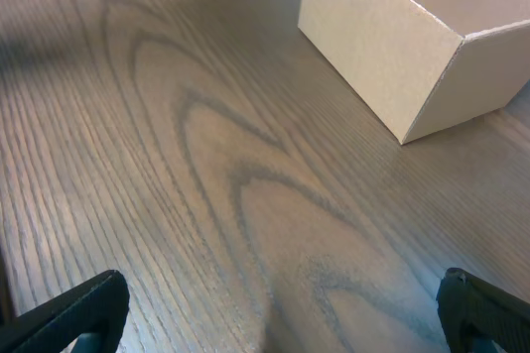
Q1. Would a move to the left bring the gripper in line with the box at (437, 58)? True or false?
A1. false

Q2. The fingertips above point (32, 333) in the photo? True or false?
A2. True.

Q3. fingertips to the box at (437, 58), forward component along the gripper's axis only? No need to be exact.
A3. 17 cm along the approach axis.

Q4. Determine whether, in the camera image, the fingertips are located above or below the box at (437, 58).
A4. The fingertips appear below the box at (437, 58) in the camera image.

